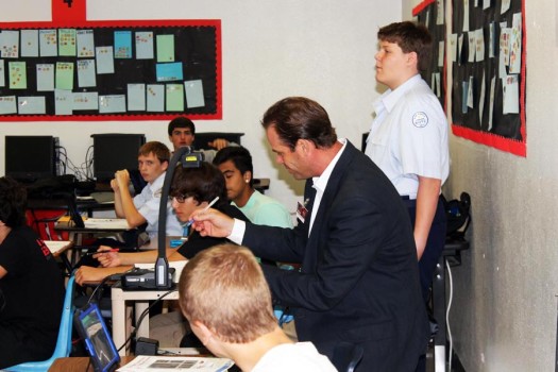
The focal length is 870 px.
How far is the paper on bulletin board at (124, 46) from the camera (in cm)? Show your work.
Endpoints: (122, 30), (122, 58)
Physical span ≈ 26.6 cm
Span in the image = 58 - 30 = 28 px
Depth = focal length × physical span / span in the image = 870 × 26.6 / 28 = 826.5 cm
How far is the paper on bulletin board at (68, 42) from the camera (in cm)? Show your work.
Endpoints: (67, 28), (67, 56)
Physical span ≈ 26.3 cm
Span in the image = 56 - 28 = 28 px
Depth = focal length × physical span / span in the image = 870 × 26.3 / 28 = 817.2 cm
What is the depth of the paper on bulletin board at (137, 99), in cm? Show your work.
Endpoints: (136, 83), (136, 111)
Physical span ≈ 26.8 cm
Span in the image = 111 - 83 = 28 px
Depth = focal length × physical span / span in the image = 870 × 26.8 / 28 = 832.7 cm
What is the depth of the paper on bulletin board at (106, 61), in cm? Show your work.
Endpoints: (104, 46), (105, 73)
Physical span ≈ 26.3 cm
Span in the image = √((105 - 104)² + (73 - 46)²) = 27 px
Depth = focal length × physical span / span in the image = 870 × 26.3 / 27 = 847.4 cm
